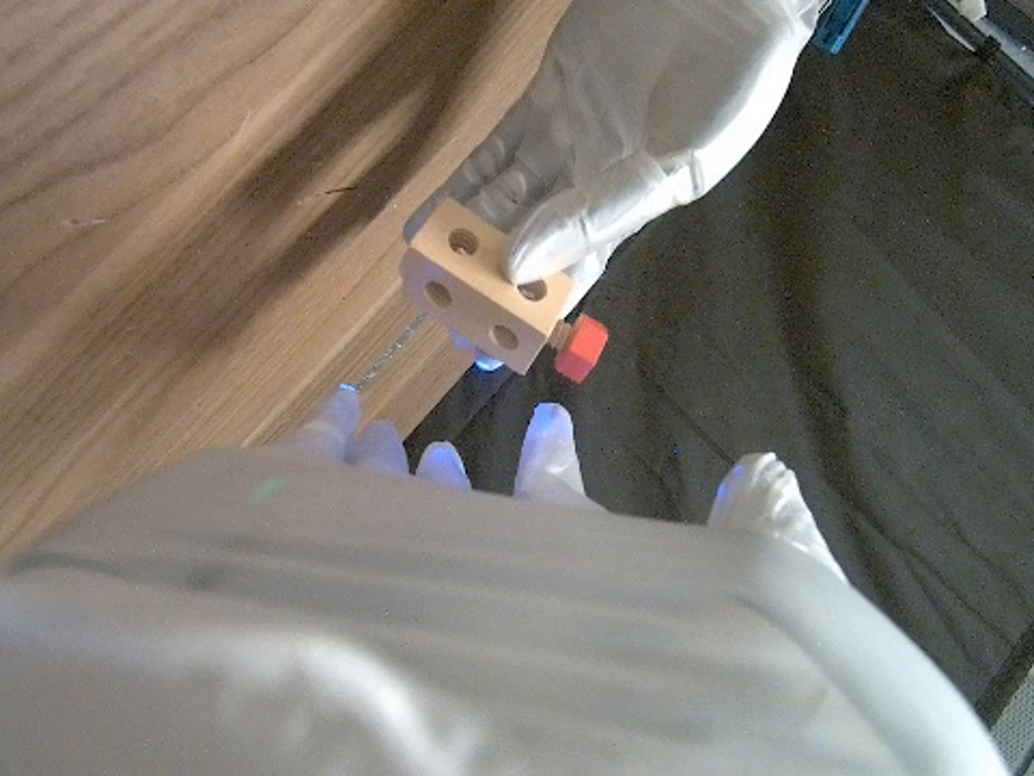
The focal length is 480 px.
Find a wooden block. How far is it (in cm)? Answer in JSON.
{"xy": [505, 315], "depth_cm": 20.4}
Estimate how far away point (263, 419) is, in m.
0.34
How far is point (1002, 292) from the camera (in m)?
0.73
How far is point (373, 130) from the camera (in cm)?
24.0
